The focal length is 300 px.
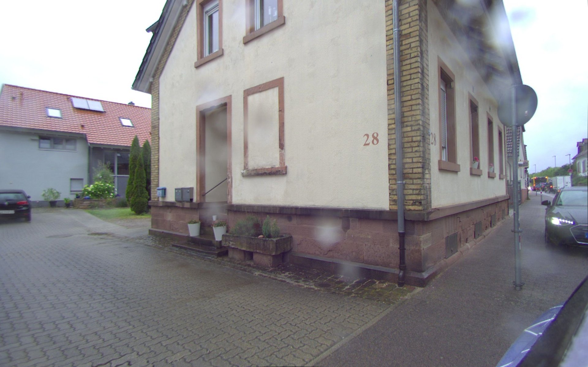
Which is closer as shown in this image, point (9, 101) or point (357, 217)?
point (357, 217)

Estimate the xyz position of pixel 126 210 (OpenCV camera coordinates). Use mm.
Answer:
(-10462, 1877, 19433)

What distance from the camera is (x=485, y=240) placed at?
7.98 meters

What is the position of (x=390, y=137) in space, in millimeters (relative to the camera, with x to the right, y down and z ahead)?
(1661, -680, 5007)

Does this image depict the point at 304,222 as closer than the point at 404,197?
No

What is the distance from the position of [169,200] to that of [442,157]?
8086mm

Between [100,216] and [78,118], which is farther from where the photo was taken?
[78,118]

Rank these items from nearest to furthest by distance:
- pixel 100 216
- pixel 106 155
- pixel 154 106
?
1. pixel 154 106
2. pixel 100 216
3. pixel 106 155

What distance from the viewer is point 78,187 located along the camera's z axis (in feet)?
82.2

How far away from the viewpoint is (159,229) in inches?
403

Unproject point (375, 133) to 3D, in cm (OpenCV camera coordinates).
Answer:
(147, -77, 523)

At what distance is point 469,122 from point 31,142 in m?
28.6

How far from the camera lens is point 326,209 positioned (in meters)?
5.75

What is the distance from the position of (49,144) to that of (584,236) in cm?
3094

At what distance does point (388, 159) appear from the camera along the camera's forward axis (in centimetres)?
509

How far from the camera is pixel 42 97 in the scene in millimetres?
26524

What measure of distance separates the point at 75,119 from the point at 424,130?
29684mm

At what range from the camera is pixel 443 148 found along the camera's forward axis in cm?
561

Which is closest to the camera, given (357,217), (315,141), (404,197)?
(404,197)

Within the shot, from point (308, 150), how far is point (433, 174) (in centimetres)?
234

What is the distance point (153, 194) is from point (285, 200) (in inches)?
240

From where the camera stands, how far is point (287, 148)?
6.56 meters

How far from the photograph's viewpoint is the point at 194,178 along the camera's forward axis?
352 inches
